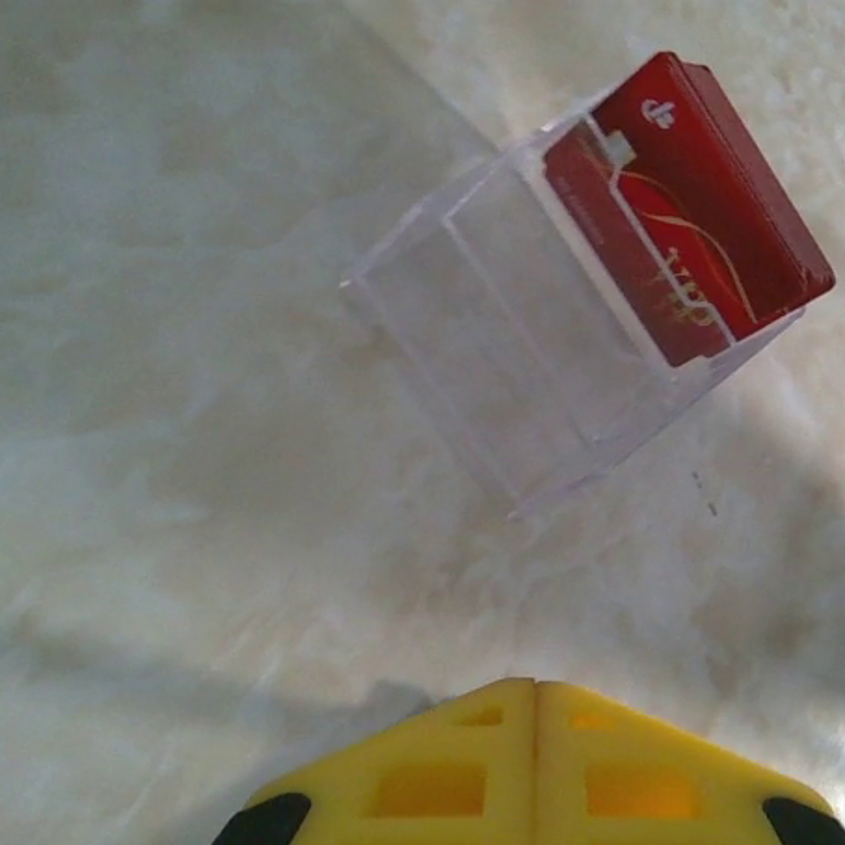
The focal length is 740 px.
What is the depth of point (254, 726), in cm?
21.9
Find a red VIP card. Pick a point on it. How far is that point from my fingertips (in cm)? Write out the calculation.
Where the fingertips would meet: at (535, 720), depth ≈ 9.4 cm
Red VIP card: at (697, 185), depth ≈ 23.9 cm
Ahead = object depth - fingertip depth = 23.9 - 9.4 = 14.5 cm
Right of the fingertips ≈ 5.4 cm
Down from the fingertips ≈ -12.2 cm
Straight-line distance = sqrt(ahead^2 + right^2 + down^2) = sqrt(14.5^2 + 5.4^2 + (-12.2)^2) = 19.7 cm
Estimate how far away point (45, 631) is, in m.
0.200
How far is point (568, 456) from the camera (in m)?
0.283
